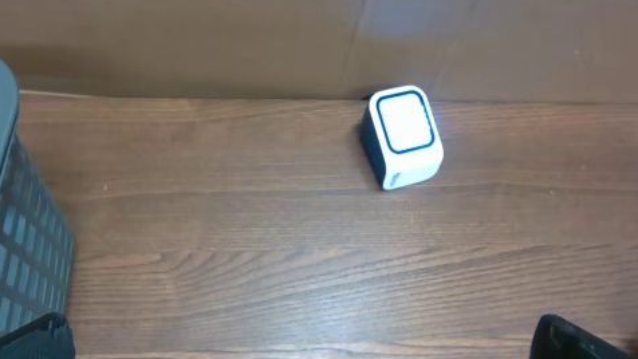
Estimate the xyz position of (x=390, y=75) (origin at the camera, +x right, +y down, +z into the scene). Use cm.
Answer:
(11.1, -16.2, 68.6)

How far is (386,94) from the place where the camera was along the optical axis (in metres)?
0.614

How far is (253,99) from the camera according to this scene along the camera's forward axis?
2.275 feet

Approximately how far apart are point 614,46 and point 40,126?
85.7 cm

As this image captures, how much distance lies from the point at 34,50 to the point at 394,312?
0.611 meters

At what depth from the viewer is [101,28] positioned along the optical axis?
566mm

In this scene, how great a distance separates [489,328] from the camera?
1.862 ft

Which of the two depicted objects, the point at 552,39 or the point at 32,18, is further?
the point at 552,39

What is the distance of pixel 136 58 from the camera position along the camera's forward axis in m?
0.617

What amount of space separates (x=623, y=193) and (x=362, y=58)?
46.2 centimetres

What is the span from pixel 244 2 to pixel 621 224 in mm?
633

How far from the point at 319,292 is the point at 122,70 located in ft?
1.417

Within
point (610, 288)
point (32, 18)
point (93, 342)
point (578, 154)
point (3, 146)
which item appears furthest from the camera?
point (578, 154)

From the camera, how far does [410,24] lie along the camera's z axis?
598 millimetres

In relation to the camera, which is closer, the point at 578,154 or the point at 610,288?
the point at 610,288

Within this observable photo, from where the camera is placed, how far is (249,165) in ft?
2.088

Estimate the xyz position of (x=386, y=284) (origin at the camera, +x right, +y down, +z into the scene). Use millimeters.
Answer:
(88, 139, 577)

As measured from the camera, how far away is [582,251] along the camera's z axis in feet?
2.097

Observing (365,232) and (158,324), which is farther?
(365,232)

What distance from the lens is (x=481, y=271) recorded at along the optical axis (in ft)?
1.985

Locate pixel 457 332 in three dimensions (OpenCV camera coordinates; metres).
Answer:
(0.176, 0.196, 0.560)

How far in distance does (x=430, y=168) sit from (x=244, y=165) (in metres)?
0.268

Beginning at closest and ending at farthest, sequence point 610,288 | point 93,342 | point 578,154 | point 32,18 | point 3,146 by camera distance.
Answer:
point 3,146 → point 93,342 → point 32,18 → point 610,288 → point 578,154
